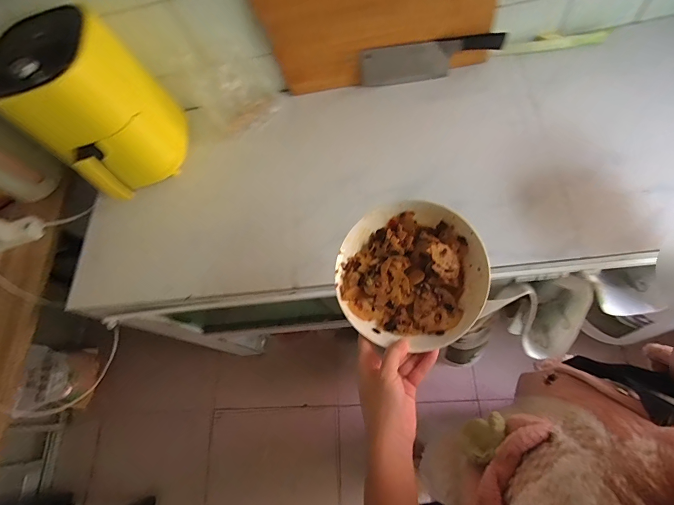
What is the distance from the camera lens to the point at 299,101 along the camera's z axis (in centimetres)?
77.0

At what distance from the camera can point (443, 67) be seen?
29.85 inches

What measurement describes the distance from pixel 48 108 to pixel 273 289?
486 mm

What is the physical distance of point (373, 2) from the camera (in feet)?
2.128

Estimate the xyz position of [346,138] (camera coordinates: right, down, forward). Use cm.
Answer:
(2.0, -22.8, 71.5)

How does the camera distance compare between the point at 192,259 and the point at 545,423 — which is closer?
the point at 545,423

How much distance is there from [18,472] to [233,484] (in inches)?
30.47

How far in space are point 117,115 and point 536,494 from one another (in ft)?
2.656

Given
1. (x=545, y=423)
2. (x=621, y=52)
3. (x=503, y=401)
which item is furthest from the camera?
(x=503, y=401)

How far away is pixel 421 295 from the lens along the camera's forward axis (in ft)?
1.473

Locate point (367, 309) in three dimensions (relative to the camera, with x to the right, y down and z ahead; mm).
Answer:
(39, 71, 458)

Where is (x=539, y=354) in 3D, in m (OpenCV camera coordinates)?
(0.439, 0.219, 0.774)

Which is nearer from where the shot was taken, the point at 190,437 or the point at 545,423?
the point at 545,423

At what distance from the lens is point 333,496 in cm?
133.5

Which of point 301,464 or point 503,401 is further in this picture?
point 301,464

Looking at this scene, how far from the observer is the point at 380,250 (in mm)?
466

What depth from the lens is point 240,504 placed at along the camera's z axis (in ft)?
4.454

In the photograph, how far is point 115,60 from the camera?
652 millimetres

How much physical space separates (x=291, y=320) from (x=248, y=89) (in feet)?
2.005

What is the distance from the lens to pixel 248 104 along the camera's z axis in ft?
2.717

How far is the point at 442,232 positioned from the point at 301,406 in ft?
3.745

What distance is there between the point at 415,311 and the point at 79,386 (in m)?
1.600

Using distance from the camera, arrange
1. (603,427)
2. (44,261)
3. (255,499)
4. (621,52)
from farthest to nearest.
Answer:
(255,499), (44,261), (621,52), (603,427)
